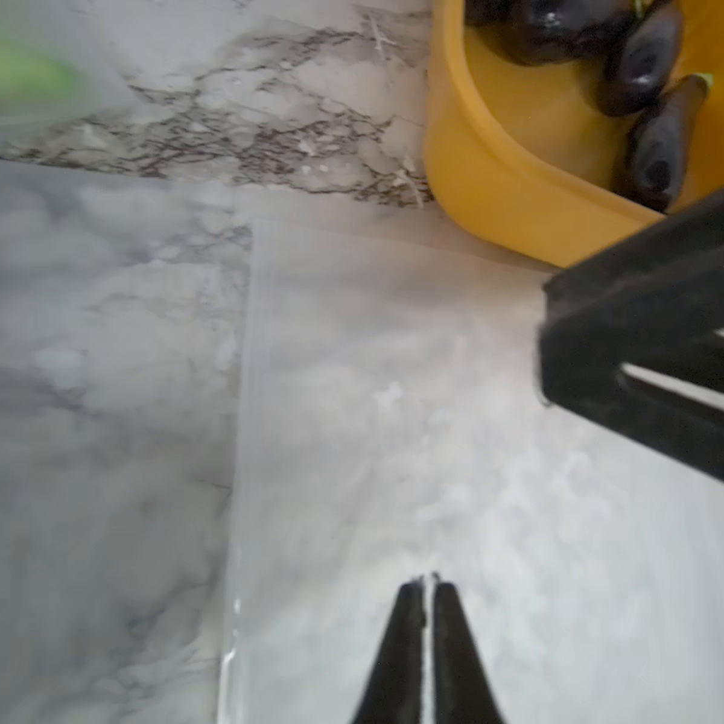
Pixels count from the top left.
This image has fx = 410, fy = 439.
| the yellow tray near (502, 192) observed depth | 18.1 centimetres |
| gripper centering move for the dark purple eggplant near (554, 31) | 8.1 centimetres right and 14.8 centimetres up |
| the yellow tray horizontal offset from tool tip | 3.6 centimetres right |
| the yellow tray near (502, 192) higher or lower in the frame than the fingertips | higher |
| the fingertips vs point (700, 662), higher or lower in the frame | higher |
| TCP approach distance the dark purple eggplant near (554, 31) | 24.5 centimetres |
